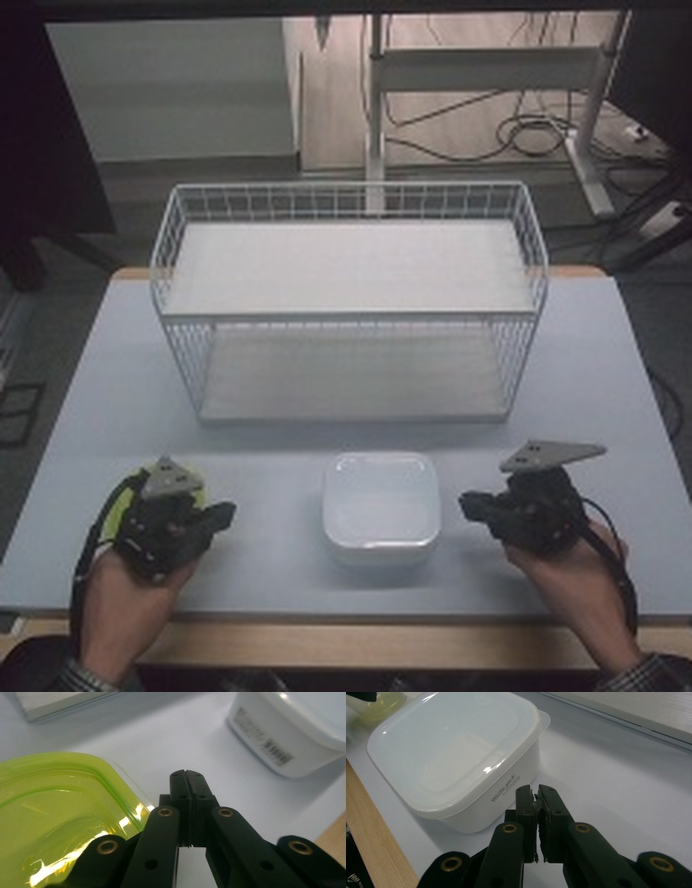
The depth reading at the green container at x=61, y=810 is 0.13 metres.
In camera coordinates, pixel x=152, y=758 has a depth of 0.17 metres.
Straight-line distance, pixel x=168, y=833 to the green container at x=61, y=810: 0.10 metres.
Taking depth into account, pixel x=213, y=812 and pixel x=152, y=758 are 0.11 metres apart.
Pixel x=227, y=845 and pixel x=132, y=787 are 0.11 metres apart.
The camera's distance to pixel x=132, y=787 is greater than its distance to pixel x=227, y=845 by 0.10 metres.
